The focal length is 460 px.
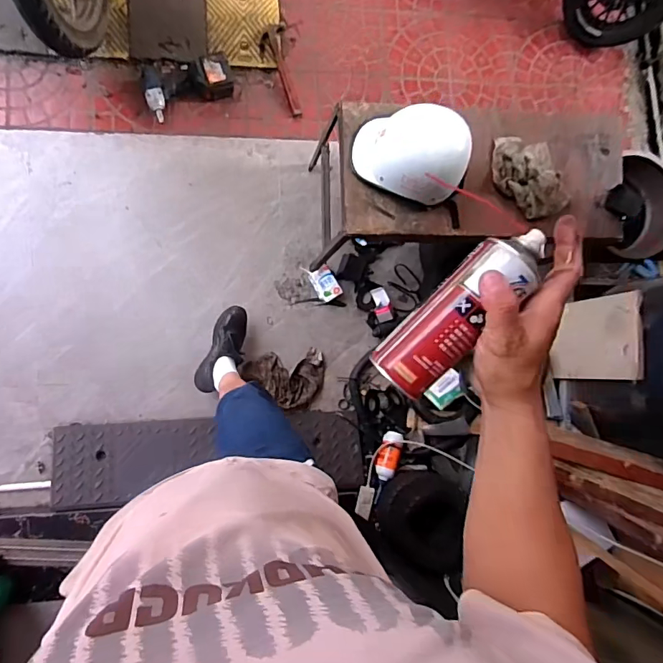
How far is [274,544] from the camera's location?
1.159 feet

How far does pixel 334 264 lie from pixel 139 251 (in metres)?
0.640

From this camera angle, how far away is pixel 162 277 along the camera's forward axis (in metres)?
1.427

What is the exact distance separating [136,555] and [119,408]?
118.3 cm

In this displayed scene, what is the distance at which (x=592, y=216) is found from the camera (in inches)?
56.95

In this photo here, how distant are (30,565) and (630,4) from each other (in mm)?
2727

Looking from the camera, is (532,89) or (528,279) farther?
(532,89)

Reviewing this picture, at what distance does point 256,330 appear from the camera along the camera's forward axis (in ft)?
4.844

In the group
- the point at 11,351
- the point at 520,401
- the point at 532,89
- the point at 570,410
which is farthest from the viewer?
the point at 532,89

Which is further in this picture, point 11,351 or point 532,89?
point 532,89

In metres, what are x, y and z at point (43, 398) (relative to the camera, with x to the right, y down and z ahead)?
(-0.922, 0.213, 1.321)

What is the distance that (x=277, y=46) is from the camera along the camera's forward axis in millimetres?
1596

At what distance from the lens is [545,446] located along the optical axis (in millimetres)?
443

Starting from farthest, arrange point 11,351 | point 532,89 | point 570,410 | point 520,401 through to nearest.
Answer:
point 532,89
point 570,410
point 11,351
point 520,401

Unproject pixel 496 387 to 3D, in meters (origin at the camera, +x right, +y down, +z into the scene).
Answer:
(0.145, 0.054, 0.439)

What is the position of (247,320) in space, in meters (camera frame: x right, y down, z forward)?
(-0.281, -0.032, 1.456)

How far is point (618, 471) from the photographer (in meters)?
1.397

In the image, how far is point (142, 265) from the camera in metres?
1.410

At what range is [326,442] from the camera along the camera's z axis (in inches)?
59.72

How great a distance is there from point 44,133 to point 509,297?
4.999 ft

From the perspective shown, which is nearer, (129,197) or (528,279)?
(528,279)

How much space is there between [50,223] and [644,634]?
6.913 feet

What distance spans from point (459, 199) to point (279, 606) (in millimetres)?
1252
